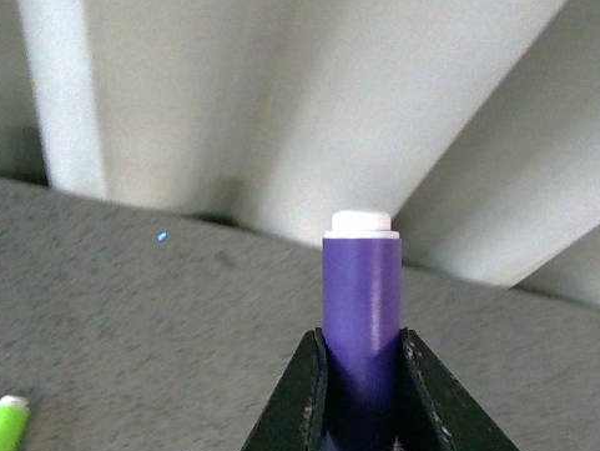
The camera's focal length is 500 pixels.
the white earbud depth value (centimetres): not found
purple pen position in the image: (361, 277)
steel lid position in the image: no steel lid in this image
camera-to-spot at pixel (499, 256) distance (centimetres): 36
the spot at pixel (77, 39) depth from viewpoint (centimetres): 22
